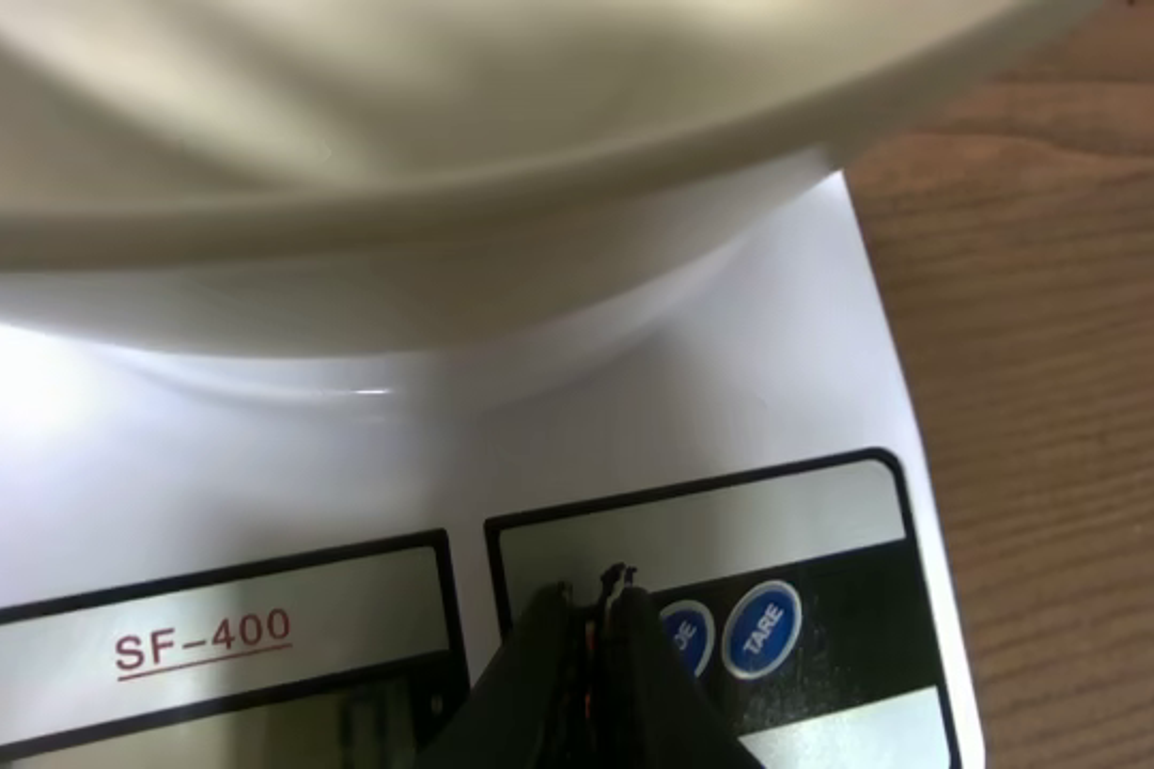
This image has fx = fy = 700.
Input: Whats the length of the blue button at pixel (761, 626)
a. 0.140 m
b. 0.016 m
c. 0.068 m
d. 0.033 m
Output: b
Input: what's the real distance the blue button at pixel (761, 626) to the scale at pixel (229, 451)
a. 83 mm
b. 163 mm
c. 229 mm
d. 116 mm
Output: a
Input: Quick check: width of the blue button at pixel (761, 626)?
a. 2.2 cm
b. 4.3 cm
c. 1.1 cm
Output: c
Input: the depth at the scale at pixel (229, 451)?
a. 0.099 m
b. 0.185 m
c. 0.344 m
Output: a
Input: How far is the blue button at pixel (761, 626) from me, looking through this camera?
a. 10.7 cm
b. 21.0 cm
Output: a
